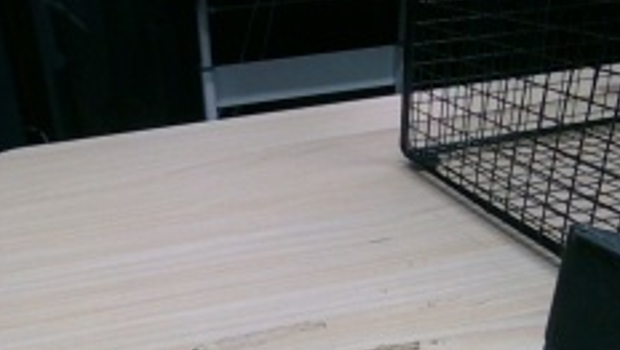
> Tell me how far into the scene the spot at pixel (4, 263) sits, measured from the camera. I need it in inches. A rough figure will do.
12
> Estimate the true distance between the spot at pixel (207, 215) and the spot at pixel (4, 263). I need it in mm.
126
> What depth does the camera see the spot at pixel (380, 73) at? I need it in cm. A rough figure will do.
203
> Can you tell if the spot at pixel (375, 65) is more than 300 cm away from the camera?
No
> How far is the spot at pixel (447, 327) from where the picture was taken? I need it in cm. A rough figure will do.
26
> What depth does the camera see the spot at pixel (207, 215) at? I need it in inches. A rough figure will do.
14
